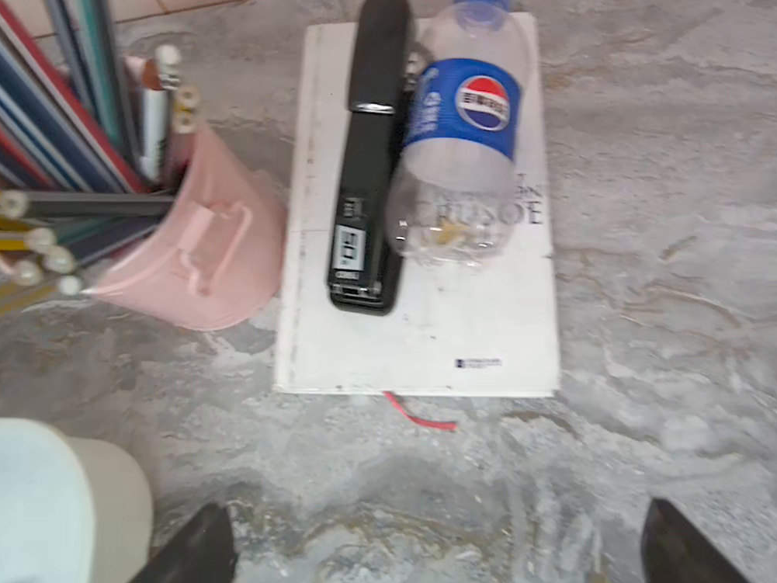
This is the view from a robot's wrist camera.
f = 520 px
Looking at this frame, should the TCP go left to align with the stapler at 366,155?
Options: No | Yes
Yes
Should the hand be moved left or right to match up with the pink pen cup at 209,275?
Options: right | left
left
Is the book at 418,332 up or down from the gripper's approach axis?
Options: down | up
down
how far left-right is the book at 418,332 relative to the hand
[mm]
Left by 14 mm
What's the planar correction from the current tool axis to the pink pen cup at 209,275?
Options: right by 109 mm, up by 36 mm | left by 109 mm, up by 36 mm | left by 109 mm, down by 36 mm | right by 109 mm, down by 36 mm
left by 109 mm, down by 36 mm
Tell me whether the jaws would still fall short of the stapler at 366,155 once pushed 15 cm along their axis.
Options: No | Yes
Yes
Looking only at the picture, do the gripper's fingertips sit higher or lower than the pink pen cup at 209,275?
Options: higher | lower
lower
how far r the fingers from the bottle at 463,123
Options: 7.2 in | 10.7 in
7.2 in
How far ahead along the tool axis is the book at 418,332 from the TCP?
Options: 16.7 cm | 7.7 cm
16.7 cm
